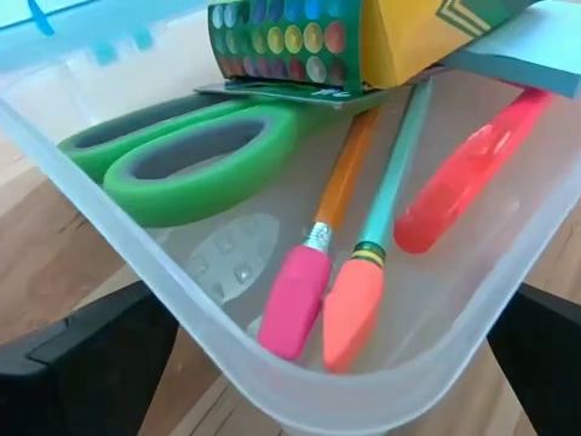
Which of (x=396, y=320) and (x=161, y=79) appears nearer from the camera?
(x=396, y=320)

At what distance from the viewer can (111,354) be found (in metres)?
0.072

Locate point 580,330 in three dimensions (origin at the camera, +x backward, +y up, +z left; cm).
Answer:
(-7.1, -2.1, -5.4)

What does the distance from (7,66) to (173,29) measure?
6.5 centimetres

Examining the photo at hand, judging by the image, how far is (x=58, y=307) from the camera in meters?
0.118

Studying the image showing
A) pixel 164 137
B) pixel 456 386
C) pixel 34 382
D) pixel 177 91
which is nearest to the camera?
pixel 34 382

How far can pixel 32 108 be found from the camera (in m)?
0.145

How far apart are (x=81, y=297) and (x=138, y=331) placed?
1.98 inches

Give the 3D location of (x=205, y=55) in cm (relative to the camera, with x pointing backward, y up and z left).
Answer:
(-16.9, 7.0, 3.6)

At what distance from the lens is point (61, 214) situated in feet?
0.426

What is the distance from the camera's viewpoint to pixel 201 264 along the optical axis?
12.9 cm

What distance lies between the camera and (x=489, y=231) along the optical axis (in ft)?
0.536

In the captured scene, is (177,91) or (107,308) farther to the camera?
(177,91)

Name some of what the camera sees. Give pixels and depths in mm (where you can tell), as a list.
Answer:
- green pencil (378, 218)
- orange-red pen (464, 182): 117 mm
- thin wooden pencil (344, 184)

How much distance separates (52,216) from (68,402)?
8.5 centimetres

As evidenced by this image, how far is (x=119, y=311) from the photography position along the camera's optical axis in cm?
7.7

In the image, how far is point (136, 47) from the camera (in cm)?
16.6

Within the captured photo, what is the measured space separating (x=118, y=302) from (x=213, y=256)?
0.051 m
